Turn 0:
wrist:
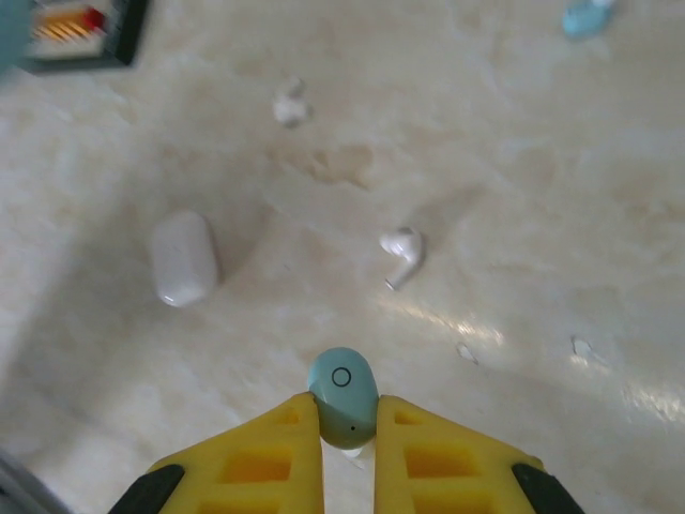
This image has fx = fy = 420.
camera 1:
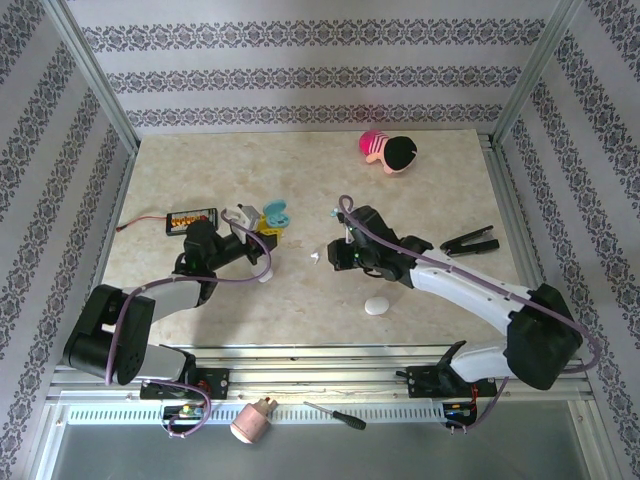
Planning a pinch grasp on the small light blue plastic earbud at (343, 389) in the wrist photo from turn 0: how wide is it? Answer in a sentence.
The estimated width of the small light blue plastic earbud at (343, 389) in the wrist photo from turn 0 is 1.3 cm.
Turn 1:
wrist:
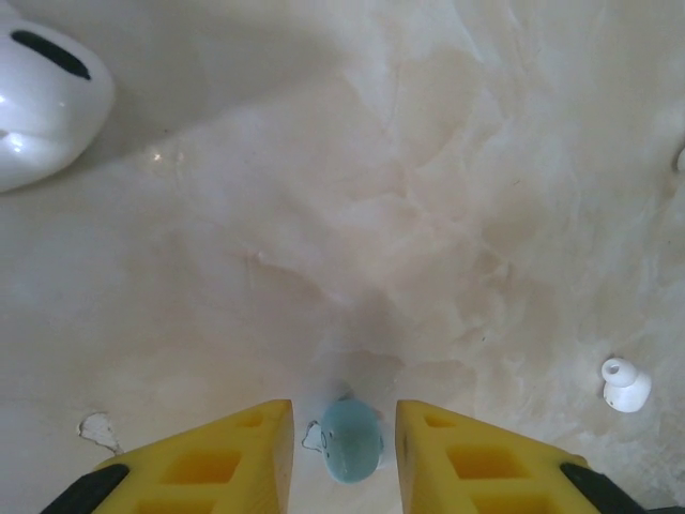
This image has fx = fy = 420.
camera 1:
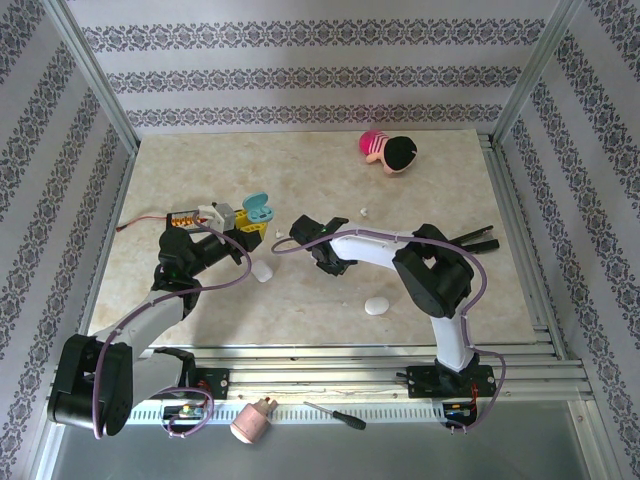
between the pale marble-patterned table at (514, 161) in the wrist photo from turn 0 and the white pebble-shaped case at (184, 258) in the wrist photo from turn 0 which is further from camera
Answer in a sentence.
Of the pale marble-patterned table at (514, 161) in the wrist photo from turn 0 and the white pebble-shaped case at (184, 258) in the wrist photo from turn 0, the one farther from the camera is the white pebble-shaped case.
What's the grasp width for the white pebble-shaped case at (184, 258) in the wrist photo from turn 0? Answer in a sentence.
The white pebble-shaped case at (184, 258) in the wrist photo from turn 0 measures 4.3 cm across.
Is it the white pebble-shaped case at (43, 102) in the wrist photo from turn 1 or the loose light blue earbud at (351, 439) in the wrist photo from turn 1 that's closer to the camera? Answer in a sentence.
Weighing the white pebble-shaped case at (43, 102) in the wrist photo from turn 1 against the loose light blue earbud at (351, 439) in the wrist photo from turn 1 for camera distance, the nearer is the white pebble-shaped case.
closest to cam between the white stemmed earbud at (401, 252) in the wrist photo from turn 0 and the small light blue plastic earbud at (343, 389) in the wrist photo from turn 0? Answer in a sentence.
Between the small light blue plastic earbud at (343, 389) in the wrist photo from turn 0 and the white stemmed earbud at (401, 252) in the wrist photo from turn 0, the nearer to the camera turns out to be the small light blue plastic earbud.
